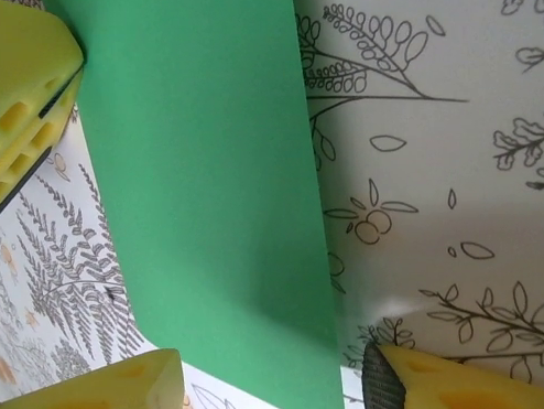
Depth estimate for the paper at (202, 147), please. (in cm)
10.3
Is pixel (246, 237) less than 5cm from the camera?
nope
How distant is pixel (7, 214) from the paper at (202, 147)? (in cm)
17.6
